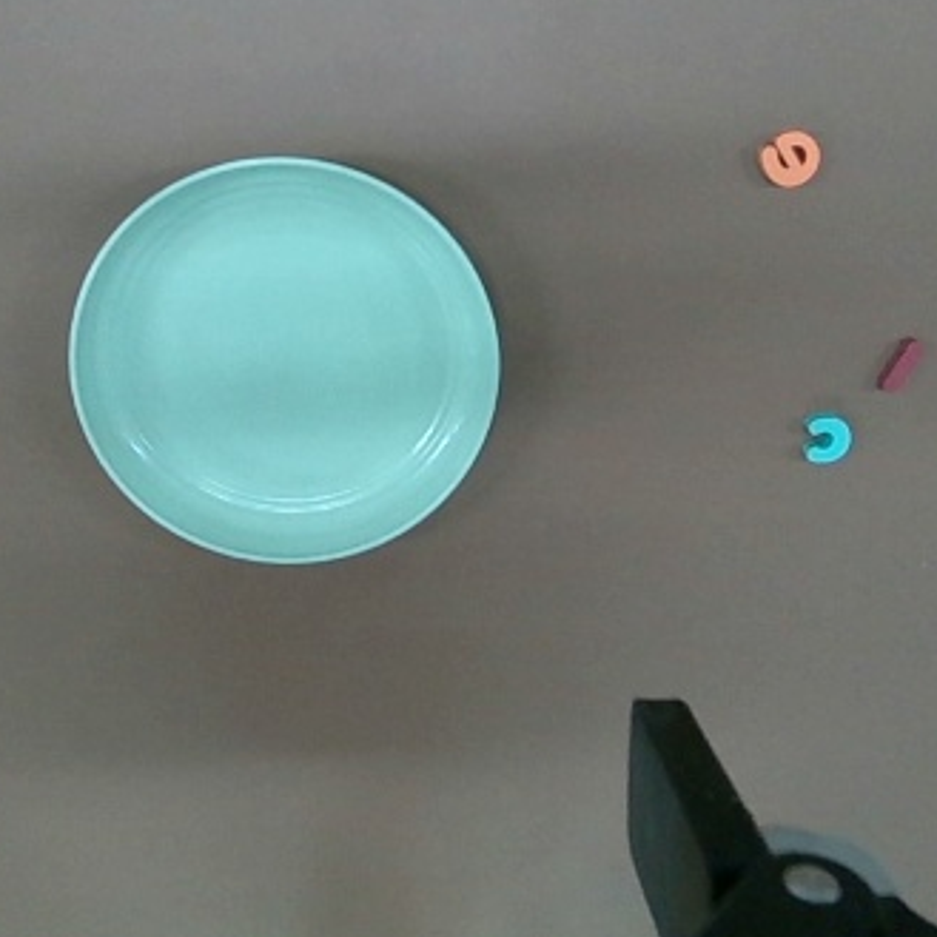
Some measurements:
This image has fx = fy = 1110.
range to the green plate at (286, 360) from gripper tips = 369 millimetres
